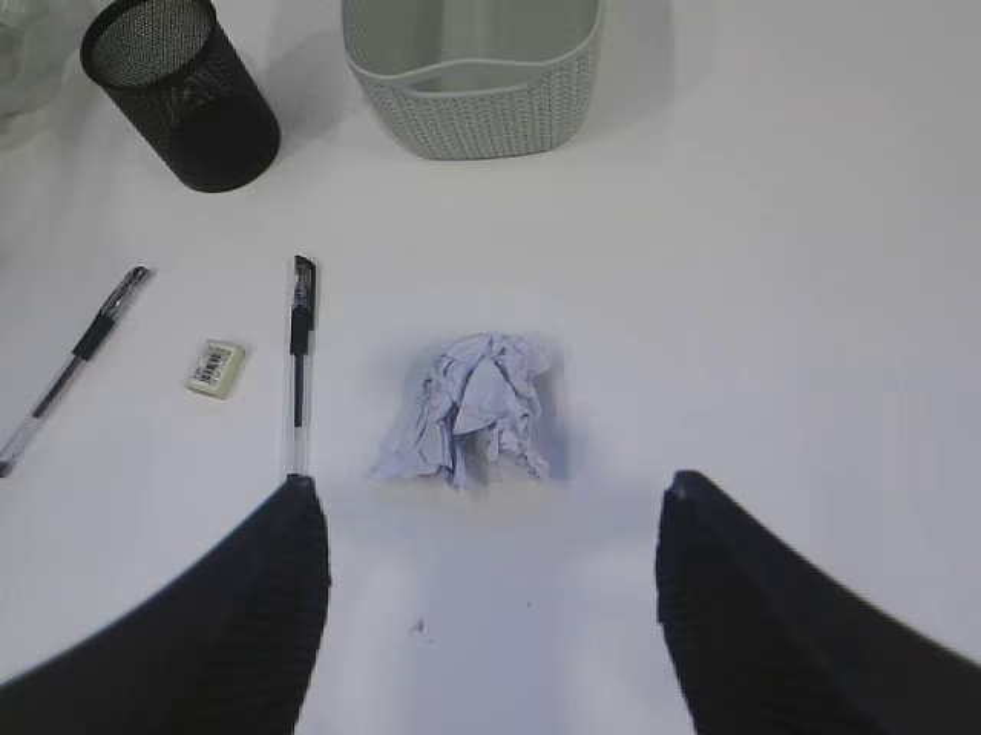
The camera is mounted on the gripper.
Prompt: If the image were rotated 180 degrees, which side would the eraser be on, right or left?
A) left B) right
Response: B

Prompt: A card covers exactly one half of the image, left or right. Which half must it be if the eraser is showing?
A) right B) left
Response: A

